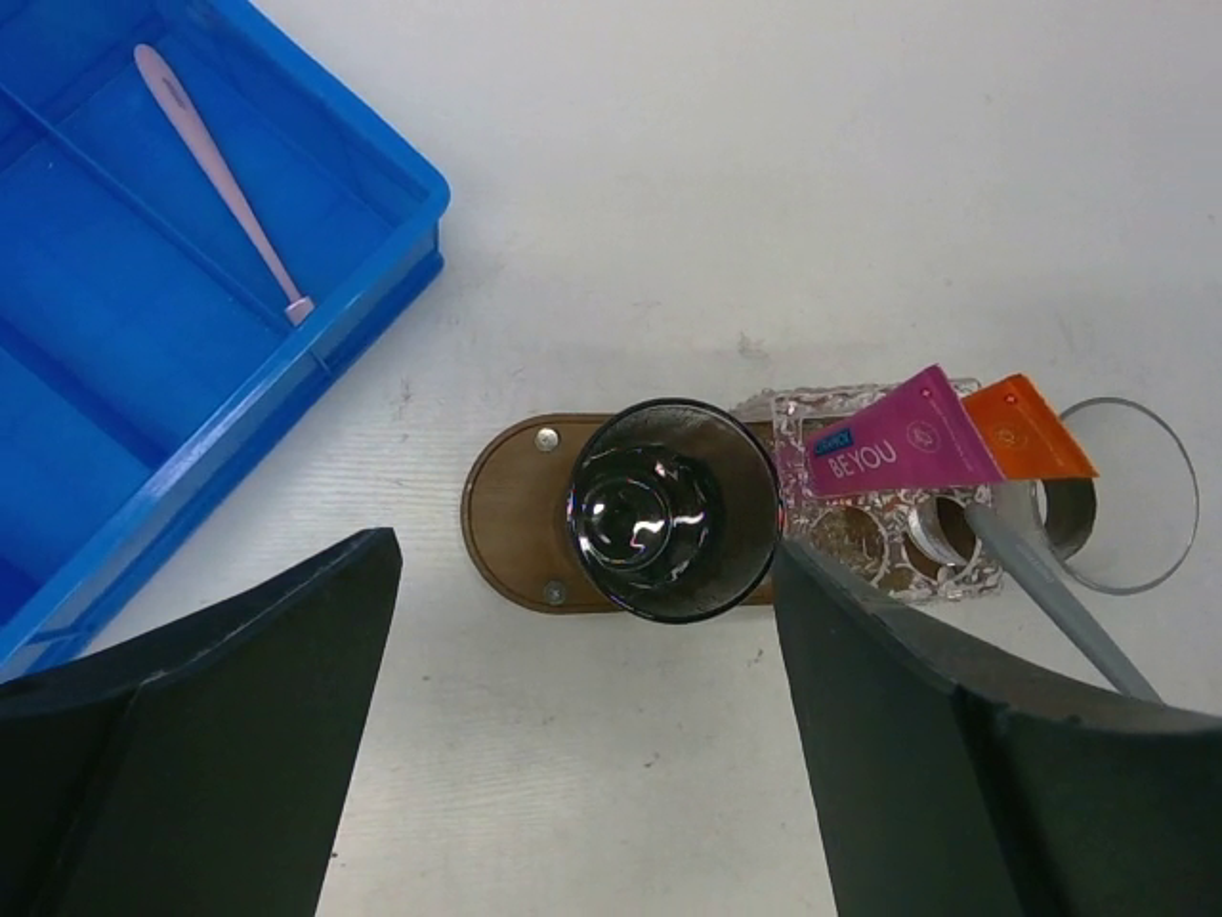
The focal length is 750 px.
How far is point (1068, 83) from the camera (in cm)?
49.6
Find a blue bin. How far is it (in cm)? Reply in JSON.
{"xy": [155, 362], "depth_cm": 36.7}
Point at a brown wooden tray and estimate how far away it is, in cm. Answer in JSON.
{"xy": [516, 491], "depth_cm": 37.2}
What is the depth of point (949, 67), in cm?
48.0
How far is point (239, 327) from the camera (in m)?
0.38
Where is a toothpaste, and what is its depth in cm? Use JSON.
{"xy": [913, 438], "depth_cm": 27.3}
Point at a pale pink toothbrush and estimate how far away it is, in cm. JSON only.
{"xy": [167, 90], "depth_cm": 37.6}
